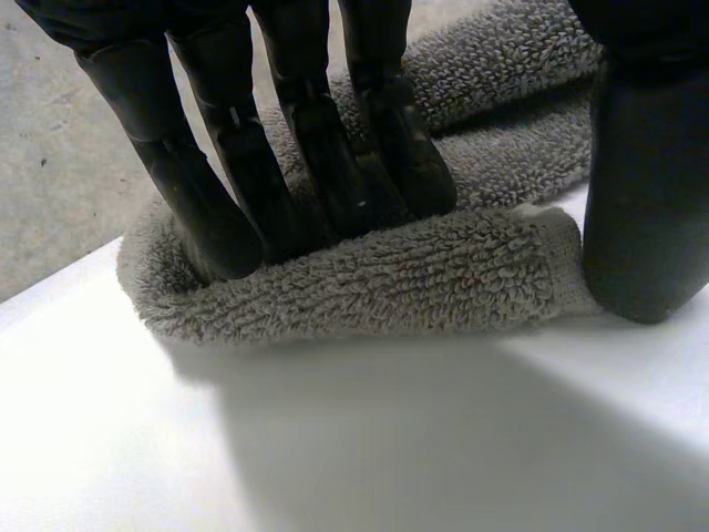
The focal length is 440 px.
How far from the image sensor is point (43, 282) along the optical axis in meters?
0.445

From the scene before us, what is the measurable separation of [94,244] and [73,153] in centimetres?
9.6

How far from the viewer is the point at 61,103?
16.93 inches

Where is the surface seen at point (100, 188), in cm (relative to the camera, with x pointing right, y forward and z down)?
(-27.4, 46.3, -8.7)

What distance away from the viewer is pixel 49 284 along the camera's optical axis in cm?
42.7

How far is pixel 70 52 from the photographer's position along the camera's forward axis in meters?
0.425

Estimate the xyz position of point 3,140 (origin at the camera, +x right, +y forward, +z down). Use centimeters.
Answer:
(-34.0, 41.7, -12.5)

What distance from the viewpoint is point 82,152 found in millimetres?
448

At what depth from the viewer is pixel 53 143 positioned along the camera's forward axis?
43.5 cm

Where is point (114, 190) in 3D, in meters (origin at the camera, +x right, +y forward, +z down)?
(-0.262, 0.470, -0.087)

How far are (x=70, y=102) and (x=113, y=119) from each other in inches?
1.55

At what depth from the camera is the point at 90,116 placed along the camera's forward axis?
44.4 cm

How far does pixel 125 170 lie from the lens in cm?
47.0

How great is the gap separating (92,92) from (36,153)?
8.3 cm

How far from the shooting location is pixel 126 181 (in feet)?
1.553
